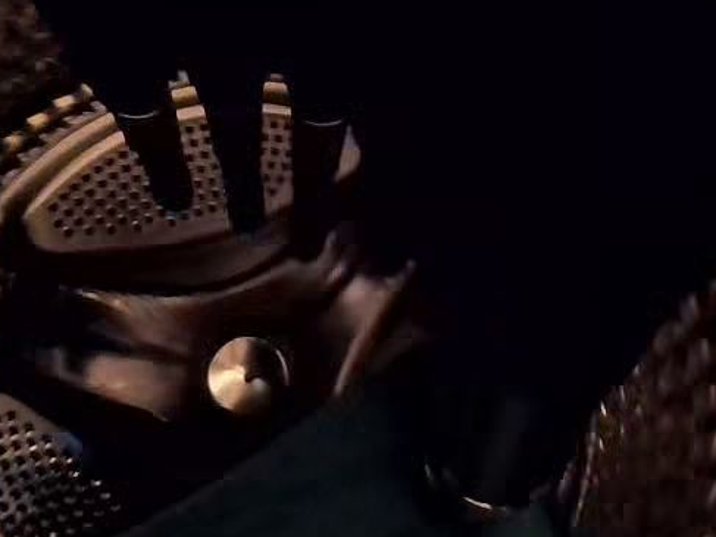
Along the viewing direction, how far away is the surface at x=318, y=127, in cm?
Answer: 12.2 centimeters
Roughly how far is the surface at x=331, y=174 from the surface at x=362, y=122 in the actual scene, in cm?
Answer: 4.5 centimeters
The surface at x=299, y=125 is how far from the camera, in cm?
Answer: 12.4 centimeters
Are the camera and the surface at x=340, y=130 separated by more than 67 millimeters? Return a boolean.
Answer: True
